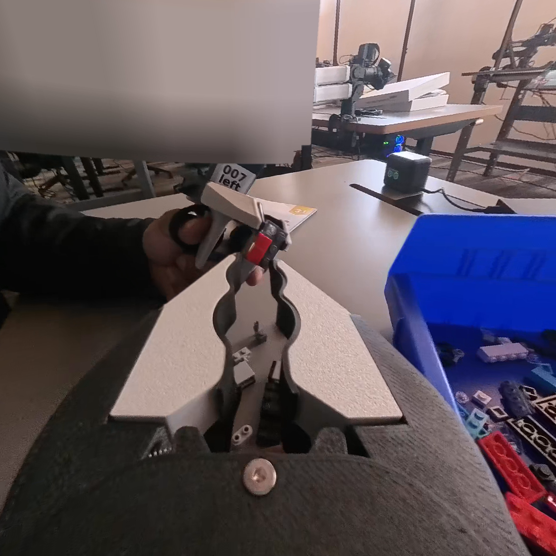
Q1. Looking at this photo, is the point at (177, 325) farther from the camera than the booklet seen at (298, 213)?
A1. No

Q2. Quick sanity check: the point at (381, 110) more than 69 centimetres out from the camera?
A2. Yes

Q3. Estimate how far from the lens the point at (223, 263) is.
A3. From the lens, the point at (223, 263) is about 12.2 centimetres away.

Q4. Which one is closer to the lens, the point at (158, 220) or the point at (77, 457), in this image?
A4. Weighing the point at (158, 220) against the point at (77, 457) for camera distance, the nearer is the point at (77, 457).

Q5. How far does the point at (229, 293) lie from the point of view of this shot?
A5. The point at (229, 293) sits 10.3 centimetres from the camera.

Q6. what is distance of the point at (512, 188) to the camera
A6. The point at (512, 188) appears at a camera distance of 275.0 centimetres.

